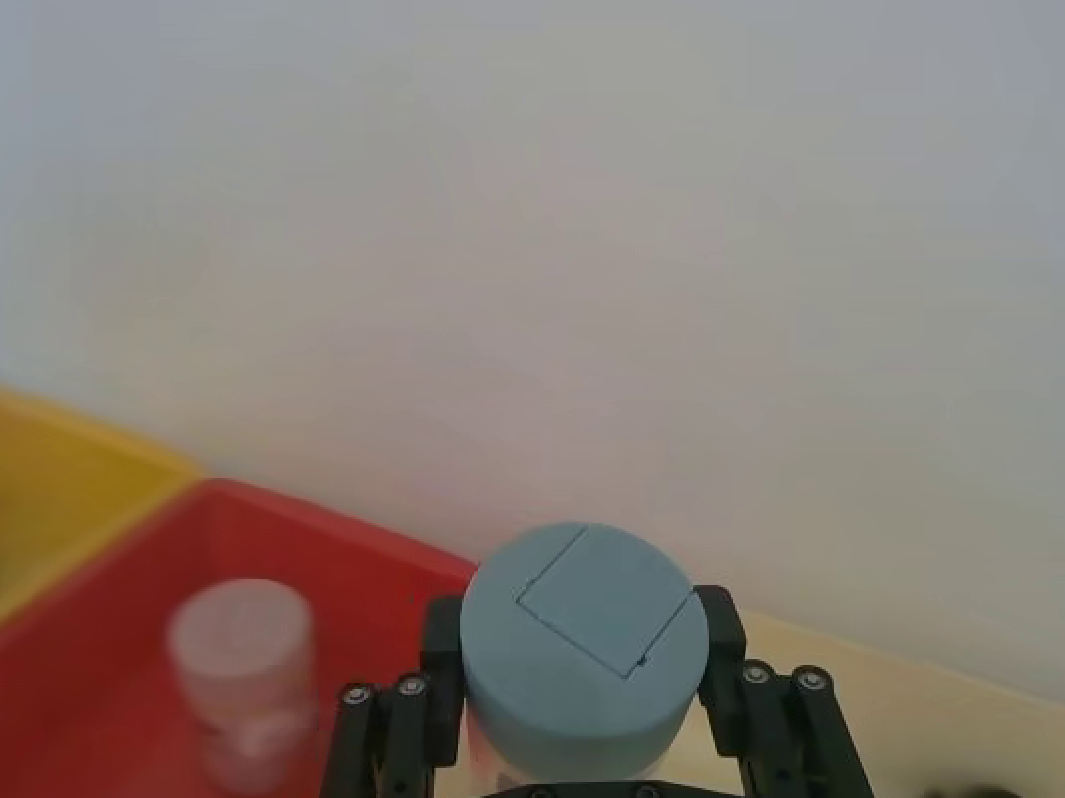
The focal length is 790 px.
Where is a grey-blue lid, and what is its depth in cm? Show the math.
Pixel: (572, 645)
Endpoints: (462, 652), (707, 652)
Size in pixels = 707 - 462 = 245 px
Actual size ~ 4.7 cm
Distance = focal length * actual size / size in pixels = 790 * 4.7 / 245 = 15.2 cm
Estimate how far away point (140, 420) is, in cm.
50.7
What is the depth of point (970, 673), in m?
0.372
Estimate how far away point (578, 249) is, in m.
0.356
